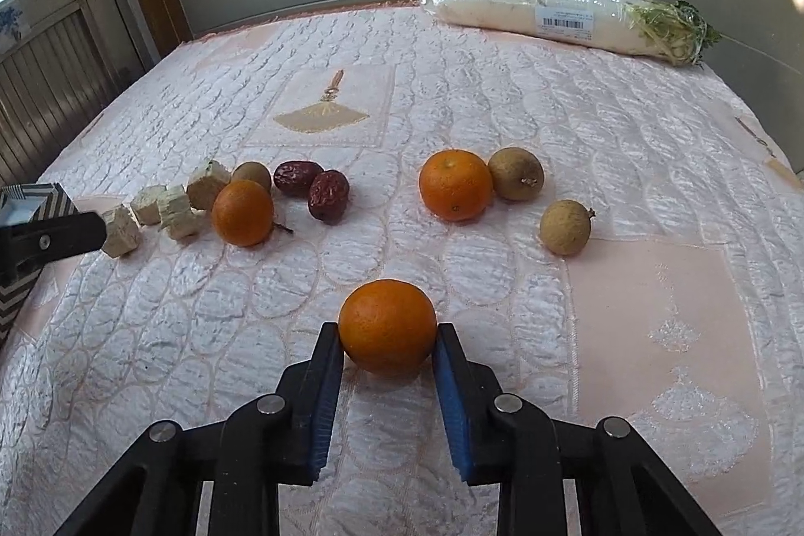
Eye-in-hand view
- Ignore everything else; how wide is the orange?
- about 3.1 centimeters
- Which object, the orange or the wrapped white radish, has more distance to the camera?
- the wrapped white radish
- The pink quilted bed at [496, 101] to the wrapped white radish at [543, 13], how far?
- about 15.1 centimeters
